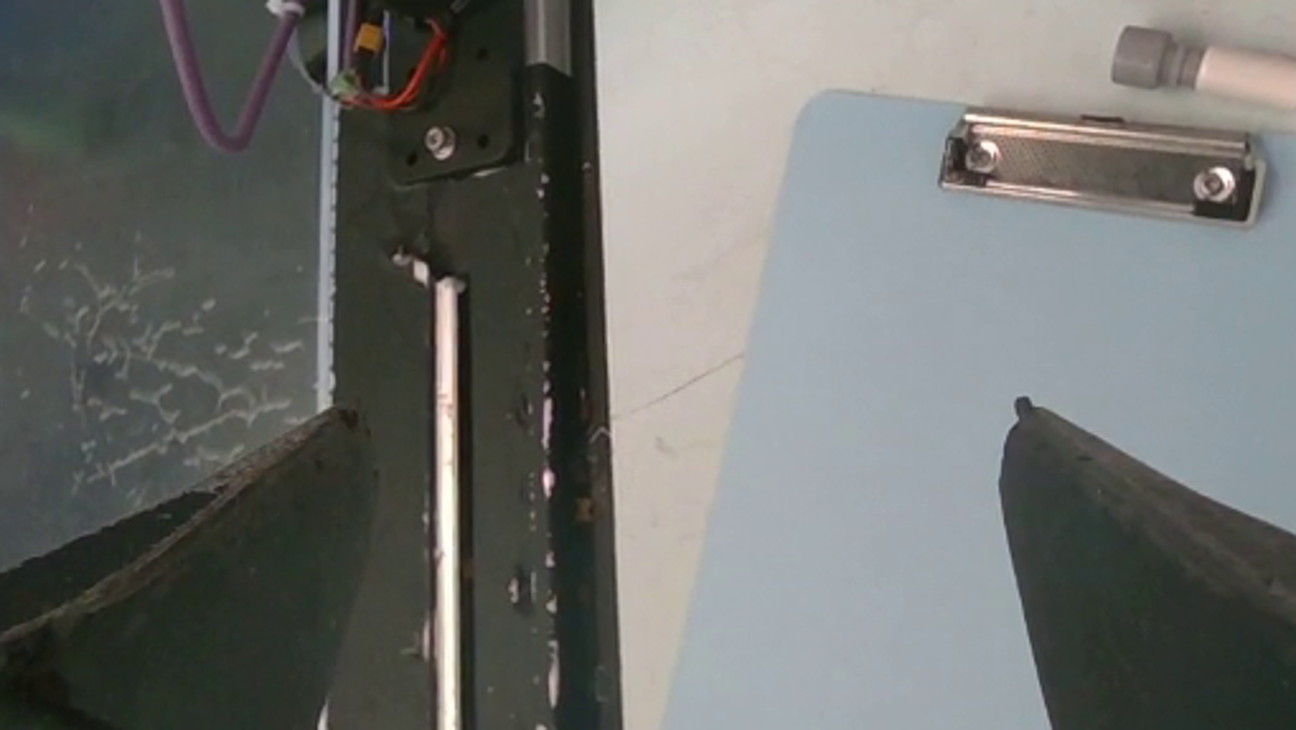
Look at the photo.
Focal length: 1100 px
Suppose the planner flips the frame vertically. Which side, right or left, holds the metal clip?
Right
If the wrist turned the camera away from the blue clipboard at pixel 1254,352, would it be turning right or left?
Left
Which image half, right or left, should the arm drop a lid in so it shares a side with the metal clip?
Right
